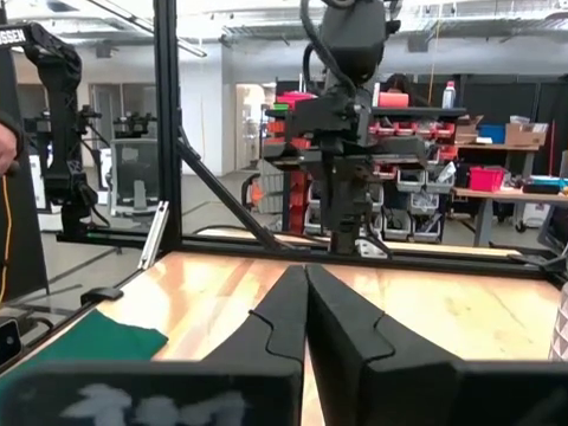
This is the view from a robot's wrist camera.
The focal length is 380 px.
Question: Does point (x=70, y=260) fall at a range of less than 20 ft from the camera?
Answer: Yes

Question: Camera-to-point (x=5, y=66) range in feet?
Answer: 6.9 ft

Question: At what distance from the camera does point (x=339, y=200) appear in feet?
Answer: 1.4 ft

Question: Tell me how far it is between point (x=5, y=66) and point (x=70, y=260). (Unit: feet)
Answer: 4.8 ft

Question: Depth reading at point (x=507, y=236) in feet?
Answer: 12.2 ft

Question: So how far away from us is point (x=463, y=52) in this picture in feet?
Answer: 14.9 ft

